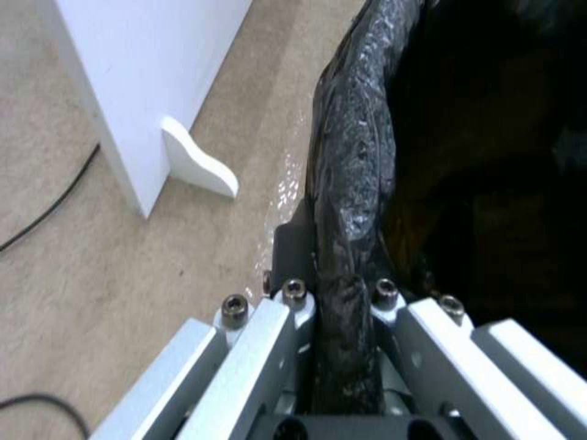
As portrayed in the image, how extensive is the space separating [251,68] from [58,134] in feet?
1.479

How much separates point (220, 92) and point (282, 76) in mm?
169

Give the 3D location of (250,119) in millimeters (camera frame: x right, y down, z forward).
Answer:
(-101, -180, 717)

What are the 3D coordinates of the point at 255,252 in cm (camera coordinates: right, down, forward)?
(-7.0, 4.7, 57.0)

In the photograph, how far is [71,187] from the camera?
570 millimetres

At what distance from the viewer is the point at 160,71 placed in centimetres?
49.7

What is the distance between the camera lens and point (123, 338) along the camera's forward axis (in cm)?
47.5

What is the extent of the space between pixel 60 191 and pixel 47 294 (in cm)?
15.8

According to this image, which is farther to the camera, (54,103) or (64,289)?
(54,103)

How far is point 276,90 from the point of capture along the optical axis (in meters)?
0.770

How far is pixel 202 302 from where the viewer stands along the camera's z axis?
51.6cm

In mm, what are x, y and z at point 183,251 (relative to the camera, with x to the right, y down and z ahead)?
(-203, 44, 552)

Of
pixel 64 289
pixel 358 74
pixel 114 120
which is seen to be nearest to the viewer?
pixel 358 74

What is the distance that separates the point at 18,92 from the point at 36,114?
74 mm

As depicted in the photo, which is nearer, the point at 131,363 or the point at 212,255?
the point at 131,363

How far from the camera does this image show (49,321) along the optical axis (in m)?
0.471

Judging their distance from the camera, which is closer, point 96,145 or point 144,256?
point 144,256

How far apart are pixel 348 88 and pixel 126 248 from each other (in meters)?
0.540

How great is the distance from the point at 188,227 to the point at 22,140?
37.4 centimetres

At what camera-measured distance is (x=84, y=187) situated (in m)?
0.576

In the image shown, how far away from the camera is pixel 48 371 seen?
0.442 metres

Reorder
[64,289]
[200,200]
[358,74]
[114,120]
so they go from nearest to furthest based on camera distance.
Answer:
[358,74] → [114,120] → [64,289] → [200,200]

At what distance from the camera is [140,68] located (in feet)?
1.459
